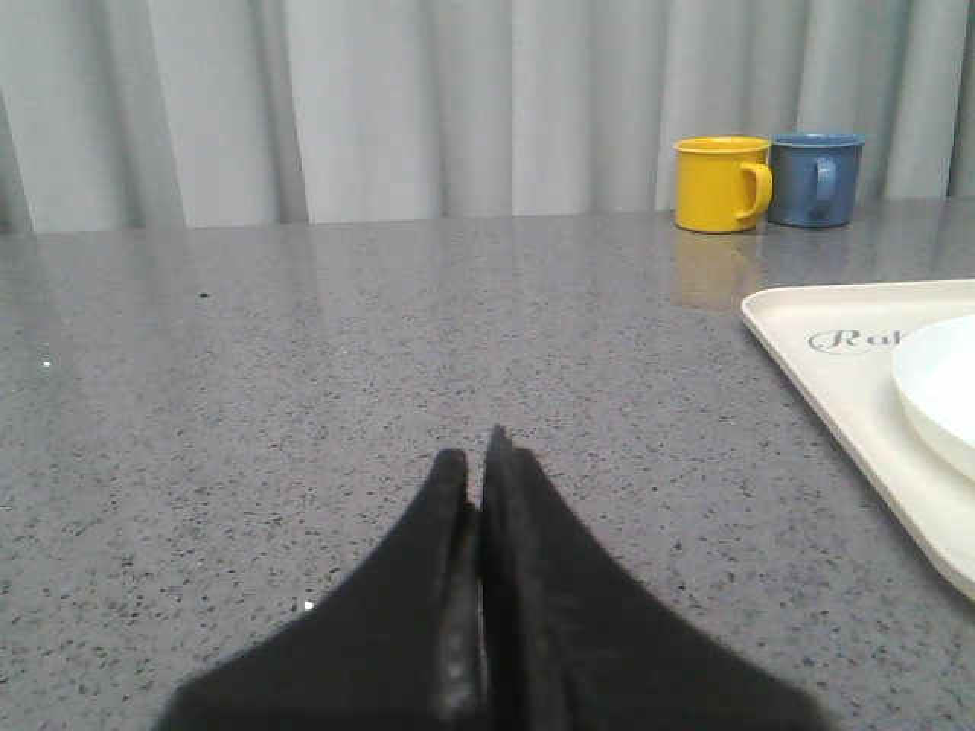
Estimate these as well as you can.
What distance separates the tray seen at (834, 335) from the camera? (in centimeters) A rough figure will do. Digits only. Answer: 40
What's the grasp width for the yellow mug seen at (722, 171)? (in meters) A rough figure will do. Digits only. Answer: 0.07
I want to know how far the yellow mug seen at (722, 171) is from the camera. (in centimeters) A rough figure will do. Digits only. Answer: 59
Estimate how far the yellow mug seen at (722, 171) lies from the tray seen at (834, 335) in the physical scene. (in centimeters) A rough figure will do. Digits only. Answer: 23
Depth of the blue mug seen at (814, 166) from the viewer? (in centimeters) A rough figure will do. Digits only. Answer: 59
